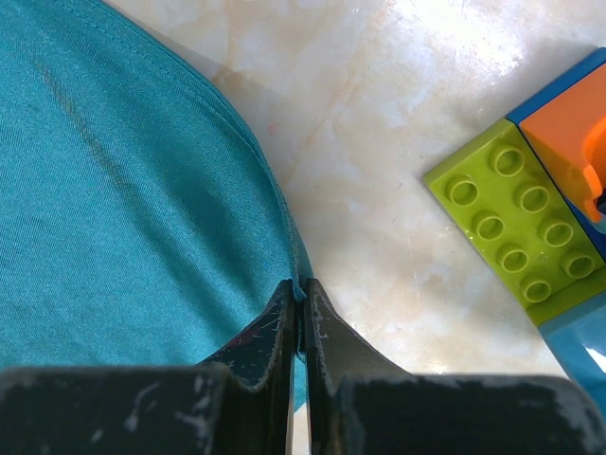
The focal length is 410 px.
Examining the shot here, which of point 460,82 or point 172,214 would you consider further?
point 172,214

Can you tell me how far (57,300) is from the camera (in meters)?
0.18

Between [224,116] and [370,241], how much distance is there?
0.07 metres

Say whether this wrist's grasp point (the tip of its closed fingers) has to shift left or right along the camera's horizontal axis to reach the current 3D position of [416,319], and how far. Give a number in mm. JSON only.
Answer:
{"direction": "right", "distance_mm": 48}

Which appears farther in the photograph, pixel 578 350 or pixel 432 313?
pixel 432 313

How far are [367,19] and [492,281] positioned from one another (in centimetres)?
10.7

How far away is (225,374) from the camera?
0.117 ft

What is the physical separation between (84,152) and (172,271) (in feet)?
0.18

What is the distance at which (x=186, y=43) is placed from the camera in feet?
0.43

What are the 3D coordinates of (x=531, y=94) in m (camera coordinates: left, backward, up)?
(-0.073, -0.128, 0.042)

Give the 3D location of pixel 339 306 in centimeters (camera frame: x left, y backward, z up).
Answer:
(-1.5, -17.1, -3.3)

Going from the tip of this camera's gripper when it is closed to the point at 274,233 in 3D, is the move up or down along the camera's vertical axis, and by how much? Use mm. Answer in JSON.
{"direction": "up", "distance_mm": 19}

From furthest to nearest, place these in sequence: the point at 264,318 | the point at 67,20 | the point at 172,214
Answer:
the point at 172,214 > the point at 67,20 > the point at 264,318

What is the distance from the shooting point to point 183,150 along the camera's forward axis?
0.14 metres

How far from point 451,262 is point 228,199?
88 millimetres

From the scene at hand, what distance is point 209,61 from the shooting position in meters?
0.13

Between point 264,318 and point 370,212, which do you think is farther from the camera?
point 370,212

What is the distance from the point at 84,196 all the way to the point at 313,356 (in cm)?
12.0

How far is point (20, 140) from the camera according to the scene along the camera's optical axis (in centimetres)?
14.7

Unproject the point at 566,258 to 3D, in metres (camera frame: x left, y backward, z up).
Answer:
(-0.091, -0.138, -0.011)

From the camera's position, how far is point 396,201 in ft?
0.49

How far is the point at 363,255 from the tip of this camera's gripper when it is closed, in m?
0.03

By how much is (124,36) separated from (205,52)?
25mm

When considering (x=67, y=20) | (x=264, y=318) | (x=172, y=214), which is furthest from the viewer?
(x=172, y=214)

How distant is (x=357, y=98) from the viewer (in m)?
0.13

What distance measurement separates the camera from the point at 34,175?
0.15m

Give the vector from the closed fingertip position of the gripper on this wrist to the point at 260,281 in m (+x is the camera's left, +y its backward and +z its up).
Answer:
(0.017, -0.017, 0.000)
